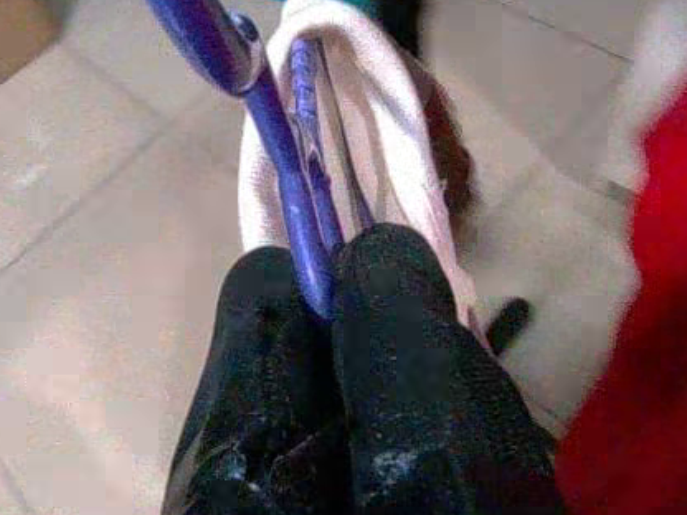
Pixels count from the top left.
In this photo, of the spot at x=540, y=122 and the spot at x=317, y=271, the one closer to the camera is the spot at x=317, y=271.
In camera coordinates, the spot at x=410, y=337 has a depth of 2.7 in.
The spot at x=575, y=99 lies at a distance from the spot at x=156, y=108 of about 25.1 in.
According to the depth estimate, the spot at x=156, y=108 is 41.5 in from the camera.
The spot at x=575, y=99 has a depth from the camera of 38.0 in.
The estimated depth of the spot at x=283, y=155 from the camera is 3.4 in.
